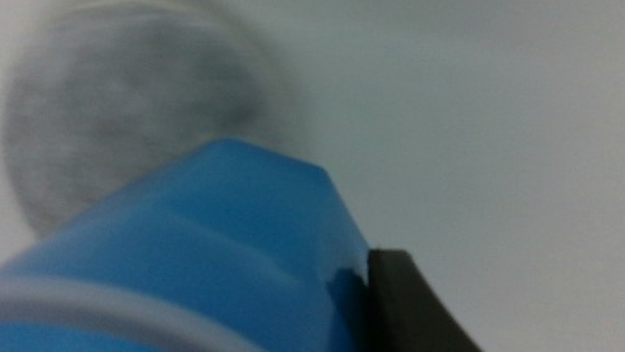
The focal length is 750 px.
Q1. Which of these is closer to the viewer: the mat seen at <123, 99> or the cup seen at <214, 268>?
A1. It looks like the cup is nearer.

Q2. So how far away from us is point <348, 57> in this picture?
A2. Looks like 19cm.

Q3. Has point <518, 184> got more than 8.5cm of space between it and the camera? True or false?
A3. True.

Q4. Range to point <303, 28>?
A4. Point <303, 28> sits about 19cm away.

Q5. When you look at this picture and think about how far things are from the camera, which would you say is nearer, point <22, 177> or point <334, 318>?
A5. Point <334, 318> is nearer.

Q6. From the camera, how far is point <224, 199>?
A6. The depth is 18cm.

